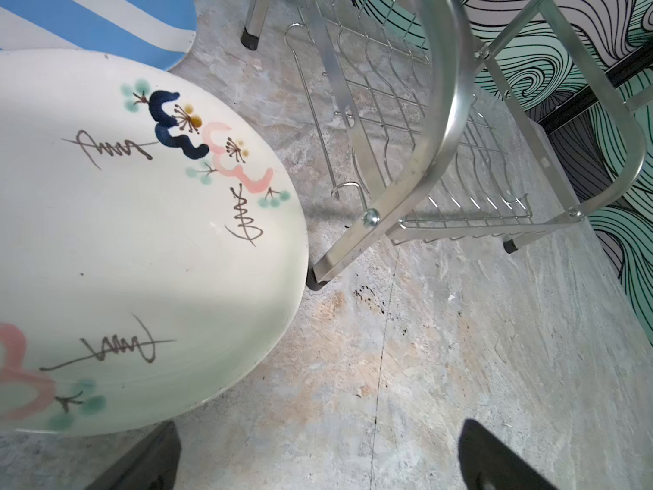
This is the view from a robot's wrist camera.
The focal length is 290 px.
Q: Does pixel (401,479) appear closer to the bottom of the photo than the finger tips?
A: Yes.
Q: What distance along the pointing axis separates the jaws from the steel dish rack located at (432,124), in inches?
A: Roughly 2.5 in.
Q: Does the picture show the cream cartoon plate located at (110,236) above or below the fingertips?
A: The cream cartoon plate located at (110,236) appears above the fingertips in the picture.
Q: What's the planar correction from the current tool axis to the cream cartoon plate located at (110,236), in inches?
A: Go 4.3 in left and 1.2 in up.
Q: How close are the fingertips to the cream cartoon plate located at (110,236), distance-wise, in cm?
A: Roughly 14.3 cm.
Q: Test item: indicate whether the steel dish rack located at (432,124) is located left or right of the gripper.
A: Looks like right.
